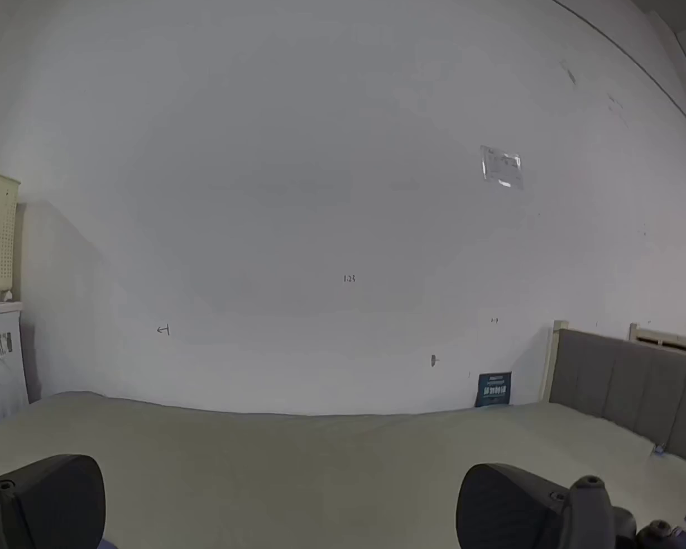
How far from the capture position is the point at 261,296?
3.353ft

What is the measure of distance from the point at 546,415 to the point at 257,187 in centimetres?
133.0

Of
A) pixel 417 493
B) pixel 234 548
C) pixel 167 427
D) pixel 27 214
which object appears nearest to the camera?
pixel 234 548

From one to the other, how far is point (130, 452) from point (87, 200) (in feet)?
3.048

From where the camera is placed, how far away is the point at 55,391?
0.843 metres

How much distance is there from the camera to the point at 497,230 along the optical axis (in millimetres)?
1210

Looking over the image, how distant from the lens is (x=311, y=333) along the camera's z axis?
104.8cm

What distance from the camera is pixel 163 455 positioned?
0.582m

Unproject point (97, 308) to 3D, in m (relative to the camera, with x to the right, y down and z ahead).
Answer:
(-0.881, 0.100, 0.906)

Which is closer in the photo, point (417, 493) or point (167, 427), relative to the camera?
point (417, 493)

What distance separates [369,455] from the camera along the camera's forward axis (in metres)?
0.720

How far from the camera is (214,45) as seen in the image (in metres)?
1.016

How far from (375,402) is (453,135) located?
1.083 metres

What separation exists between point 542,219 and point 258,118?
1.249 m

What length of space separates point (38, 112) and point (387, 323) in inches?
70.25

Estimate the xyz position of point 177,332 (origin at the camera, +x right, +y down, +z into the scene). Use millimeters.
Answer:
(-562, 191, 962)

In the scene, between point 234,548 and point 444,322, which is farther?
point 444,322

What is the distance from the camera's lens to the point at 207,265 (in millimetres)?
992

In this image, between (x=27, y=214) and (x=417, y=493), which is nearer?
(x=417, y=493)

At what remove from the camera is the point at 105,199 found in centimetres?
92.4

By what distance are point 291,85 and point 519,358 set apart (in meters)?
1.419

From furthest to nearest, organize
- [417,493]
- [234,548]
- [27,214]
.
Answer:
1. [27,214]
2. [417,493]
3. [234,548]

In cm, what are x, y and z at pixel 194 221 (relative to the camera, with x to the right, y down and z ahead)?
(-49.5, -19.2, 98.6)
